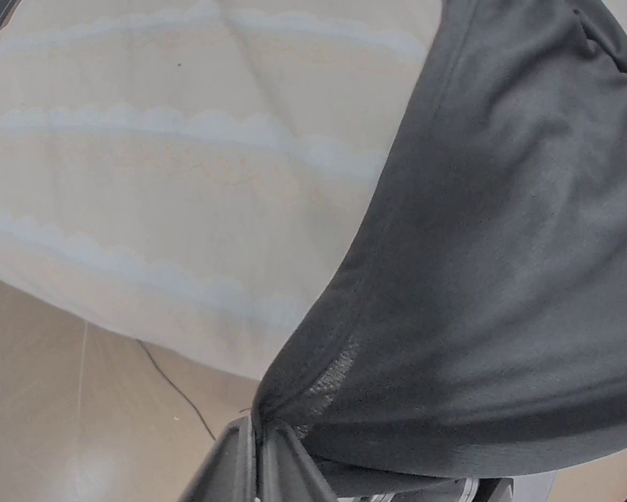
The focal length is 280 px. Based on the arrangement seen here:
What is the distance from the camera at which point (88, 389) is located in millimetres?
555

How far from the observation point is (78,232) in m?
0.120

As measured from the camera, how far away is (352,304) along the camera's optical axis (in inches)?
4.82

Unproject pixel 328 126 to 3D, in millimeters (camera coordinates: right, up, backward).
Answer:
(8, 58, -127)

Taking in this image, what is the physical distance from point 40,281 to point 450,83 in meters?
0.269

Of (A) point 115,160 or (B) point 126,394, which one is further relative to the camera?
(B) point 126,394

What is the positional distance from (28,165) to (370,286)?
0.724 feet

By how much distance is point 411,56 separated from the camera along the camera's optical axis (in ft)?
0.433

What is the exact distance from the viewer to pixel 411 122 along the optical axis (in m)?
0.129

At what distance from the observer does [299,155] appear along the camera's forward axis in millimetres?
126

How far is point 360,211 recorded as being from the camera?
125mm

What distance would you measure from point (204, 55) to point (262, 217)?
0.325 feet

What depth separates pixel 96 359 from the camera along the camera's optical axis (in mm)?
588

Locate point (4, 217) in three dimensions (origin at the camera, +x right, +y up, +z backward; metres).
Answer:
(-0.207, 0.031, -0.116)

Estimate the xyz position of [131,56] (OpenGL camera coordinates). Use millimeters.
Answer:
(-103, 123, -127)

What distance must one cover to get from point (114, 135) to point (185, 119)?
44 mm

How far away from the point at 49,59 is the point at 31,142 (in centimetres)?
7.3

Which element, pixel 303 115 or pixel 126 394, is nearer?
pixel 303 115

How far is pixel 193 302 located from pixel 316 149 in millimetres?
92

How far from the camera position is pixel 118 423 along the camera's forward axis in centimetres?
54.8

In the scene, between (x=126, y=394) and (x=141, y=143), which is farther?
(x=126, y=394)
